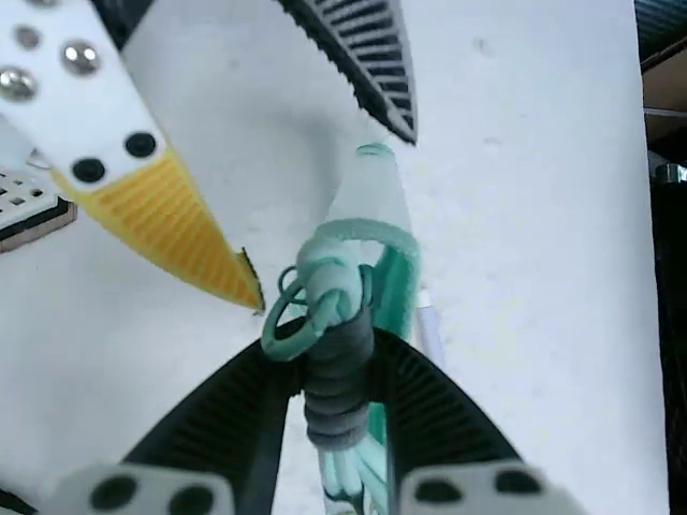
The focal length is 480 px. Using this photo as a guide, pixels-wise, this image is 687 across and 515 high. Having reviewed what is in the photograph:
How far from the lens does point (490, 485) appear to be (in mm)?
77

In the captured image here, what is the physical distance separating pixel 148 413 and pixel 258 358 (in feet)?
0.613

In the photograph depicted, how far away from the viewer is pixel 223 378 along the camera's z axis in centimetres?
10.6

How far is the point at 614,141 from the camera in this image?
0.386 meters

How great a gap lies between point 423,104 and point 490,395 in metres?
0.206

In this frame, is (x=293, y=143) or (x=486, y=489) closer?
(x=486, y=489)

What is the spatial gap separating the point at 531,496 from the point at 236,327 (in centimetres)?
22.7

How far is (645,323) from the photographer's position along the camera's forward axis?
39.5 centimetres

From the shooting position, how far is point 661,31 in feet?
1.327

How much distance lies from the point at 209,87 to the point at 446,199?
165mm

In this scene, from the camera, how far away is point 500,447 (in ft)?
0.290

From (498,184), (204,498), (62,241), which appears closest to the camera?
(204,498)

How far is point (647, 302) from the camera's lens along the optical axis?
15.59 inches

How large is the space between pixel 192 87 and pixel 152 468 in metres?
0.241

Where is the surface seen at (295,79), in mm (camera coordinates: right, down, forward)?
(-36, -108, 295)

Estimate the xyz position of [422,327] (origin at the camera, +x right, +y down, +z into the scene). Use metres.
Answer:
(0.045, 0.047, 0.323)

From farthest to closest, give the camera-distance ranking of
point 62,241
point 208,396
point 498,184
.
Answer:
1. point 498,184
2. point 62,241
3. point 208,396

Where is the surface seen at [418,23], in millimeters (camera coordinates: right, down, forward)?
(42, -156, 323)

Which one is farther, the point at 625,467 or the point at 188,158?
the point at 625,467

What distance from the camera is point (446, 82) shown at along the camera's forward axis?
13.02 inches

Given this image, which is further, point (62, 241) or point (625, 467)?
point (625, 467)

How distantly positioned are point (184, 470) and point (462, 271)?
274 millimetres

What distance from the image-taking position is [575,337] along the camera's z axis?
1.211 feet
